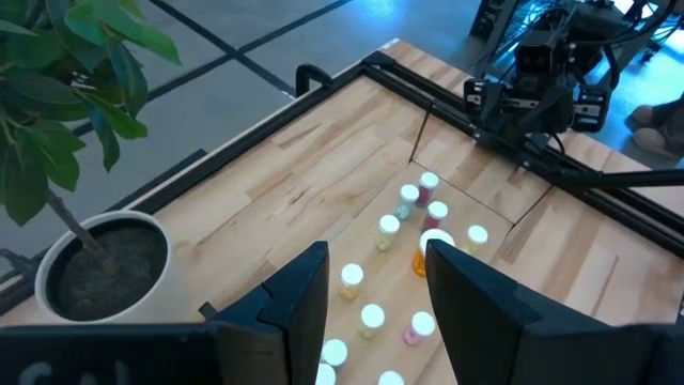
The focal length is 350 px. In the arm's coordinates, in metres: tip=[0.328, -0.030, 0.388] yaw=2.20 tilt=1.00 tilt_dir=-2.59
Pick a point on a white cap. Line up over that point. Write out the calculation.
White cap: pixel (371, 313)
Where the gripper would land: below the picture
Gap right in the picture ≈ 0.052 m
Gap up in the picture ≈ 0.078 m
Picture right, in the arm's axes = (cos(yaw), sin(yaw)) = (cos(2.20), sin(2.20)) = (-0.589, 0.808)
Picture up, in the arm's axes = (-sin(yaw), cos(yaw)) = (-0.808, -0.589)
Move = gap right × picture right + gap up × picture up = 0.052 × (-0.589, 0.808) + 0.078 × (-0.808, -0.589) = (-0.094, -0.004) m
New position = tip + move = (0.328, -0.030) + (-0.094, -0.004) = (0.234, -0.034) m
Length of the move = √((-0.094)² + (-0.004)²) = 0.094 m
Lined up before moving (within 0.02 m)? 0.094 ≥ 0.02, so no
